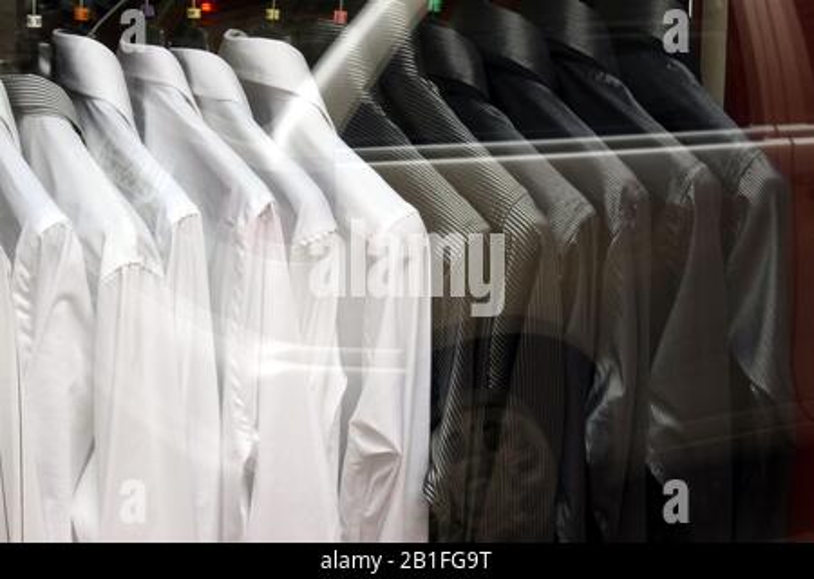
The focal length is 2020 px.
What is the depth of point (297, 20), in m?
2.68
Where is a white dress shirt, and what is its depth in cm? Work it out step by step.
Pixel: (169, 237)
Opposite edges: (89, 38), (216, 538)
Size in pixels = √((216 - 89)² + (538 - 38)²) = 516 px
True size ≈ 66.4 cm
Depth = focal length × true size / size in pixels = 2020 × 66.4 / 516 = 259.9 cm
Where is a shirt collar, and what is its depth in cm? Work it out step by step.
Pixel: (272, 67)
Opposite edges: (223, 37), (331, 122)
Size in pixels = √((331 - 223)² + (122 - 37)²) = 137 px
True size ≈ 18.1 cm
Depth = focal length × true size / size in pixels = 2020 × 18.1 / 137 = 266.9 cm
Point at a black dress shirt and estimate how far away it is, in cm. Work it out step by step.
Pixel: (565, 237)
Opposite edges: (453, 31), (583, 538)
Size in pixels = √((583 - 453)² + (538 - 31)²) = 523 px
True size ≈ 67.6 cm
Depth = focal length × true size / size in pixels = 2020 × 67.6 / 523 = 261.1 cm
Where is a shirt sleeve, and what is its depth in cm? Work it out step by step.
Pixel: (274, 409)
Opposite edges: (259, 218), (284, 540)
Size in pixels = √((284 - 259)² + (540 - 218)²) = 323 px
True size ≈ 41.5 cm
Depth = focal length × true size / size in pixels = 2020 × 41.5 / 323 = 259.5 cm
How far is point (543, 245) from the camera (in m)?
2.58
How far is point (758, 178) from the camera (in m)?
2.65
